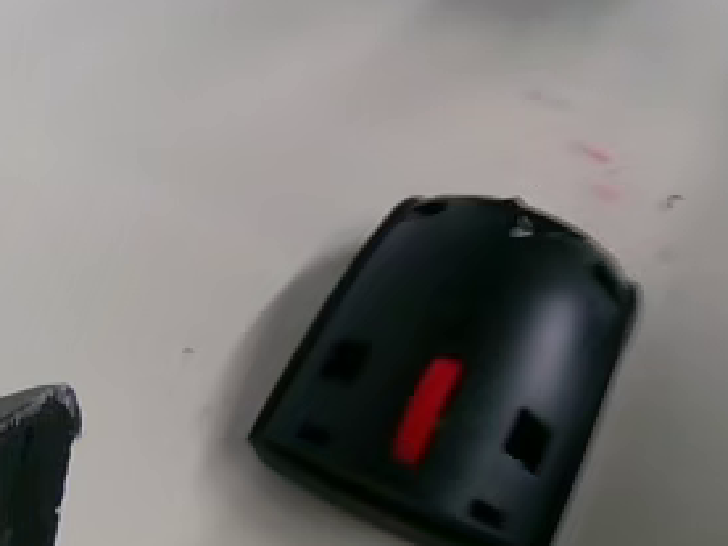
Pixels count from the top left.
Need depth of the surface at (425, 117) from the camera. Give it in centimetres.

It's about 30.8 centimetres away.

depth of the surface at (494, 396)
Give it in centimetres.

Maybe 18.8 centimetres.

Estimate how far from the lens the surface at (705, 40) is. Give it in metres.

0.383 metres.

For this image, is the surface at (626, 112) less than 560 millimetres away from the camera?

Yes.

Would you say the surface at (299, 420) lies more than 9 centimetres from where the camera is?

Yes.

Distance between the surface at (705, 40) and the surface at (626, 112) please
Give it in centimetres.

Straight line: 7.5 centimetres.

